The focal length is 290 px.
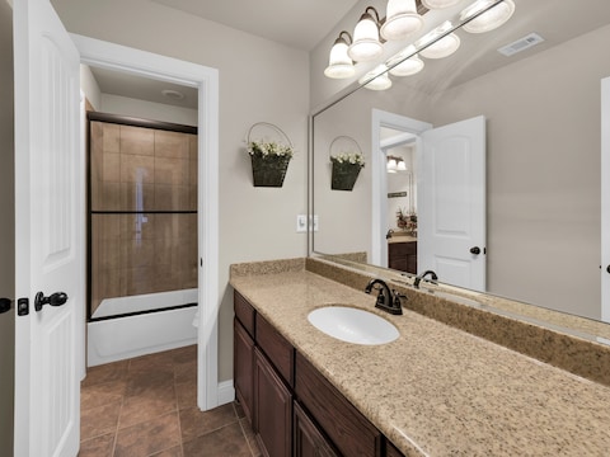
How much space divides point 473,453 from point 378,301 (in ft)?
2.62

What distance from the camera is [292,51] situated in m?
2.07

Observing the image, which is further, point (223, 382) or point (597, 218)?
point (223, 382)

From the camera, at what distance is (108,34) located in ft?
5.41

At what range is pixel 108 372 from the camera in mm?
2409

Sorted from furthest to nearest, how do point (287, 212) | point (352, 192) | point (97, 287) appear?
point (97, 287), point (287, 212), point (352, 192)

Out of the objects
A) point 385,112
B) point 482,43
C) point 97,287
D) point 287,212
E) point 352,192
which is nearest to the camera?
point 482,43

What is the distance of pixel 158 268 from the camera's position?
322 cm

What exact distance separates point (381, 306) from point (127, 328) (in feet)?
7.54

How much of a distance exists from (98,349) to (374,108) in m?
2.74

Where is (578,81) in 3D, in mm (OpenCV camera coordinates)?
(725, -387, 706)

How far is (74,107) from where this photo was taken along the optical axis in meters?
1.51

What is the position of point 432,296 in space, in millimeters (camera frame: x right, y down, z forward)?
(507, 267, 1111)

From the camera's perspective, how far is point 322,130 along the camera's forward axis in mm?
1994

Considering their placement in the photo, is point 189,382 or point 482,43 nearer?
point 482,43

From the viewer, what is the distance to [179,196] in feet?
11.0

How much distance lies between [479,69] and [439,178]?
40 cm

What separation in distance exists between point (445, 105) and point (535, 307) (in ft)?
2.54

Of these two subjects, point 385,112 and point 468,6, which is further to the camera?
point 385,112

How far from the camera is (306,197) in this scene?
7.03 ft

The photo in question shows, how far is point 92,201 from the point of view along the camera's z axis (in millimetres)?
2855

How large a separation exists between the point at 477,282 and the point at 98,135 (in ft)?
10.8

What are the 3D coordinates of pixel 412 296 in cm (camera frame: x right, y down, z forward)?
(46, 29, 120)
